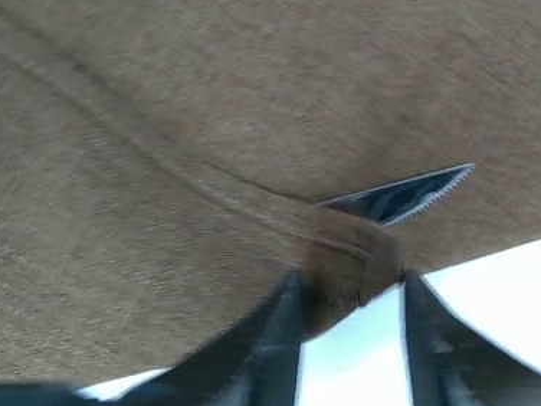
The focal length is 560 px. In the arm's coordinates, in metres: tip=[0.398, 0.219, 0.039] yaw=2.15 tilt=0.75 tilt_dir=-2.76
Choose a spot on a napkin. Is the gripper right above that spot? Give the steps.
Napkin: pixel (330, 19)
Where the gripper would land: (339, 255)
Error right in the picture ≈ -0.002 m
Error up in the picture ≈ 0.068 m
Picture right, in the arm's axes = (cos(yaw), sin(yaw)) = (cos(2.15), sin(2.15)) = (-0.547, 0.837)
Picture up, in the arm's axes = (-sin(yaw), cos(yaw)) = (-0.837, -0.547)
Move = error right × picture right + error up × picture up = -0.002 × (-0.547, 0.837) + 0.068 × (-0.837, -0.547) = (-0.056, -0.039) m
New position = tip + move = (0.398, 0.219) + (-0.056, -0.039) = (0.342, 0.180) m
Distance to move = √((-0.056)² + (-0.039)²) = 0.068 m
Lined up (within 0.02 m)? 0.068 ≥ 0.02, so no
